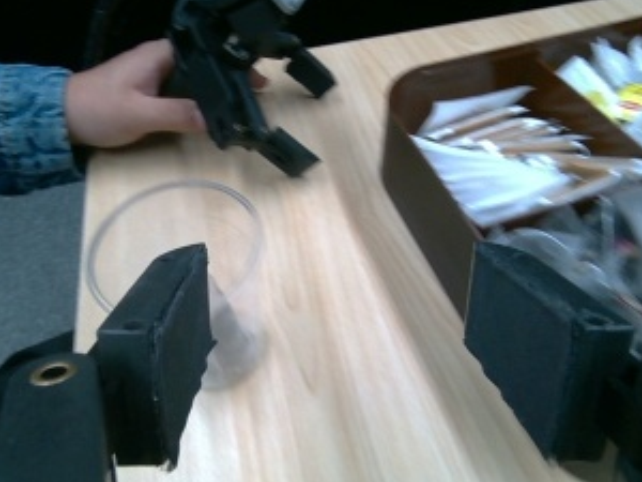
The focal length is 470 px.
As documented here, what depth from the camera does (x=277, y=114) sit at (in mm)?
382

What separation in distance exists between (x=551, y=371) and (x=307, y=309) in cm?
20.1

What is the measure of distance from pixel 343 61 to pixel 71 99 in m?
0.236

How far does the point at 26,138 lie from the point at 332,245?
0.220m

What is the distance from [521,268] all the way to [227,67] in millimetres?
255

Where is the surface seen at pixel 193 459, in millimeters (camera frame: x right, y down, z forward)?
(-61, 105, 220)

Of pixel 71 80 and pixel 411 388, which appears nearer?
pixel 411 388

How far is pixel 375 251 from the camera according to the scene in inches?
11.59

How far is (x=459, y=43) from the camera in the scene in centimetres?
44.0

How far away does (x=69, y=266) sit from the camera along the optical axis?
109.4cm

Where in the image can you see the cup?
(232, 339)

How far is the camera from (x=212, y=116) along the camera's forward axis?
291mm

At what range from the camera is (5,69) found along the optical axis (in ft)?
1.013

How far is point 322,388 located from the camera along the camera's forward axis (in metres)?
0.241

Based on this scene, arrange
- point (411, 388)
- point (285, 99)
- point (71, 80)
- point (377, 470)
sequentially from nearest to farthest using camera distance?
point (377, 470)
point (411, 388)
point (71, 80)
point (285, 99)

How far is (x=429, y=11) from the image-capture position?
117.2 cm

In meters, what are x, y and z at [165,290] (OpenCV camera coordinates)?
(-0.027, 0.008, 0.079)

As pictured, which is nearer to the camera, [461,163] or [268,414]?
[268,414]
